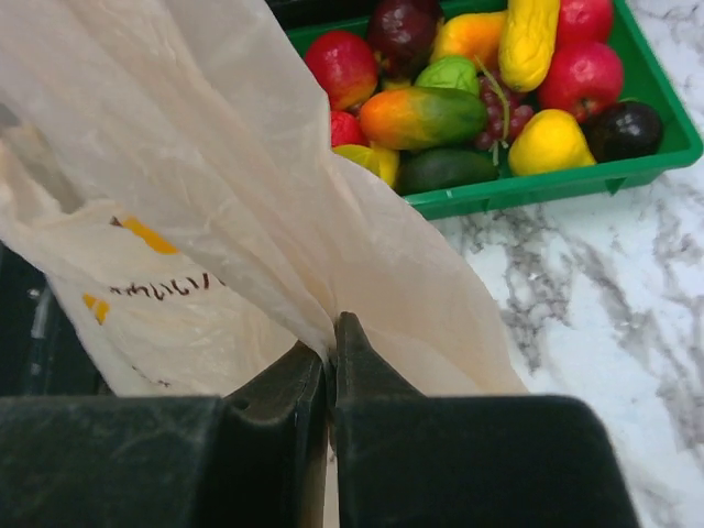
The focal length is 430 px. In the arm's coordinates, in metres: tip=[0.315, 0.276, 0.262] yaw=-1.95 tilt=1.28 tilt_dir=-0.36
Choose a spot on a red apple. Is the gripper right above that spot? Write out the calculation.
Red apple: pixel (583, 83)
Going straight down, the gripper lands at: (372, 400)
Error right in the picture ≈ 0.210 m
Error up in the picture ≈ 0.272 m
Picture right, in the arm's axes = (cos(yaw), sin(yaw)) = (cos(-1.95), sin(-1.95)) = (-0.370, -0.929)
Picture up, in the arm's axes = (-sin(yaw), cos(yaw)) = (0.929, -0.370)
Move = error right · picture right + error up · picture up = 0.210 · (-0.370, -0.929) + 0.272 · (0.929, -0.370) = (0.175, -0.296) m
New position = tip + move = (0.315, 0.276) + (0.175, -0.296) = (0.490, -0.020) m
Length of the move = √(0.175² + (-0.296)²) = 0.344 m
Lined up (within 0.02 m)? 0.344 ≥ 0.02, so no
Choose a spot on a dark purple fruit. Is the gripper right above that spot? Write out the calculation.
Dark purple fruit: pixel (402, 30)
Going straight down, the gripper lands at: (372, 400)
Error right in the picture ≈ 0.043 m
Error up in the picture ≈ 0.324 m
Picture right, in the arm's axes = (cos(yaw), sin(yaw)) = (cos(-1.95), sin(-1.95)) = (-0.370, -0.929)
Picture up, in the arm's axes = (-sin(yaw), cos(yaw)) = (0.929, -0.370)
Move = error right · picture right + error up · picture up = 0.043 · (-0.370, -0.929) + 0.324 · (0.929, -0.370) = (0.285, -0.160) m
New position = tip + move = (0.315, 0.276) + (0.285, -0.160) = (0.600, 0.116) m
Length of the move = √(0.285² + (-0.160)²) = 0.327 m
Lined up (within 0.02 m)? 0.327 ≥ 0.02, so no
